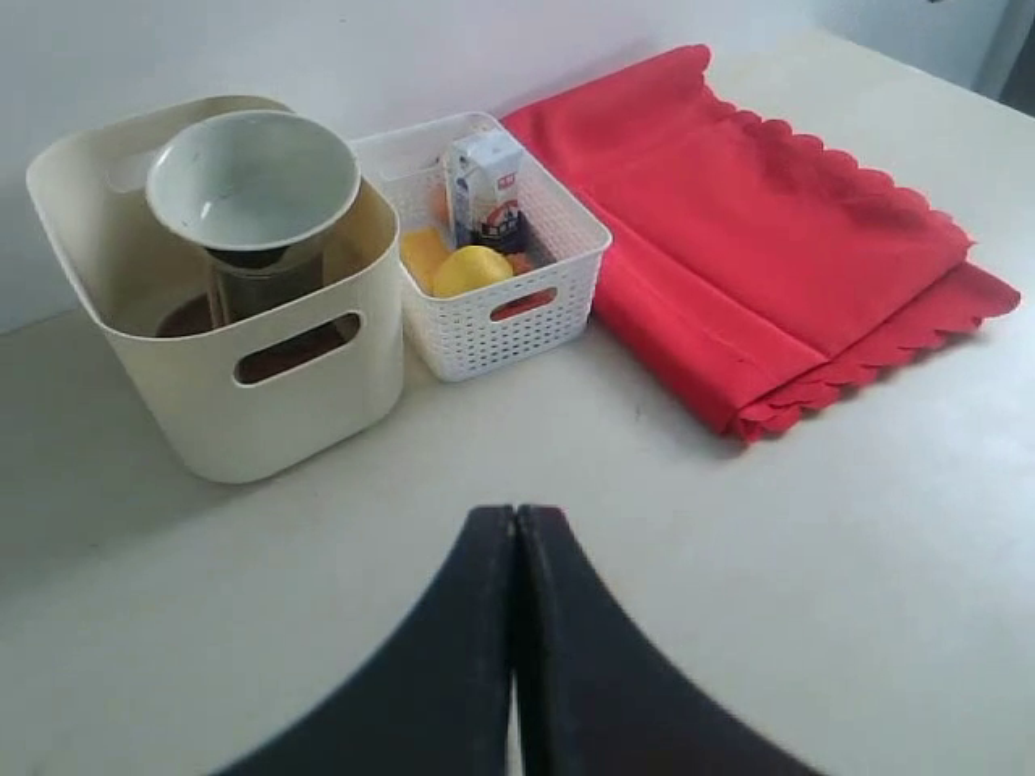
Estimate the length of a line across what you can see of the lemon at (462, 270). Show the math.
Actual size ≈ 5.4 cm
Endpoints: (434, 280), (503, 257)
Size in the image = √((503 - 434)² + (280 - 257)²) = 73 px
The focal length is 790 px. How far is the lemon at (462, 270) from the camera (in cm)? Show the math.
Distance = focal length · actual size / size in the image = 790 · 5.4 / 73 = 58.4 cm
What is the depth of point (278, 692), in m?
0.420
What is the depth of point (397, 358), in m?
0.530
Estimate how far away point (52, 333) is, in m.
0.613
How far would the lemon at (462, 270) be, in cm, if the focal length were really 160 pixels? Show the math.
Distance = focal length · actual size / size in the image = 160 · 5.4 / 73 = 11.8 cm
